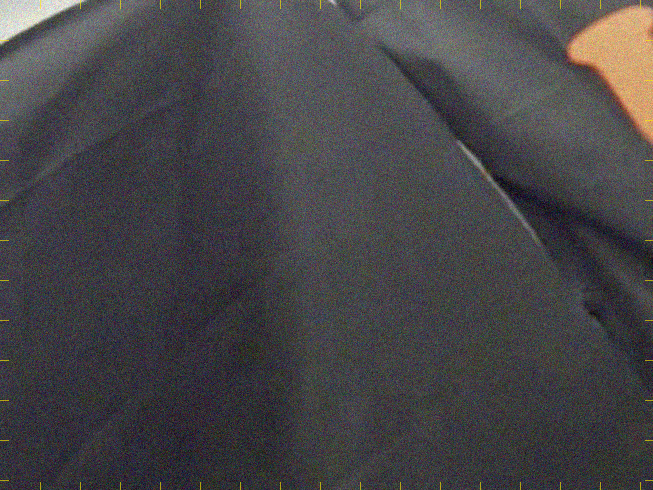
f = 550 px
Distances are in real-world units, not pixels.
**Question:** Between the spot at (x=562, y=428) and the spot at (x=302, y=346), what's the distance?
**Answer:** Roughly 49.7cm

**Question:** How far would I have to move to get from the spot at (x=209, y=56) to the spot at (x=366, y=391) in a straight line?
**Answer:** Roughly 77.1cm

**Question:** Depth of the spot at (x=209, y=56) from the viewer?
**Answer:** Roughly 100.2cm

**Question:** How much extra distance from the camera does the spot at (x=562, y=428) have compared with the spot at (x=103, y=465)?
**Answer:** Roughly 12.4cm

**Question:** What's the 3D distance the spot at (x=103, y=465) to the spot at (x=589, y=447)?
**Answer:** Roughly 85.6cm

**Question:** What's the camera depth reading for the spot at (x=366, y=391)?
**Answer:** Roughly 84.1cm

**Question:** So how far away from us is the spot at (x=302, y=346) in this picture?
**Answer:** Roughly 85.1cm

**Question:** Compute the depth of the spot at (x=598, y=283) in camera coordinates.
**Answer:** Roughly 97.5cm

